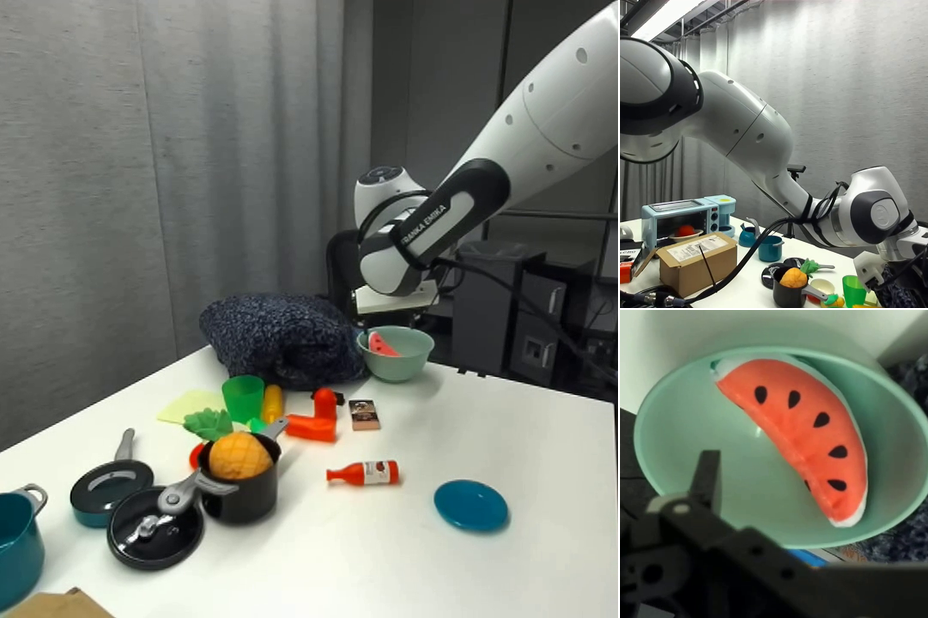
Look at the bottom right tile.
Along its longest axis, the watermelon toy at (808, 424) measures 11.0 centimeters.
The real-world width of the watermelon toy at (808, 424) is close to 5.1 centimeters.
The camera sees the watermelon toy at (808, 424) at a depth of 26.4 centimeters.
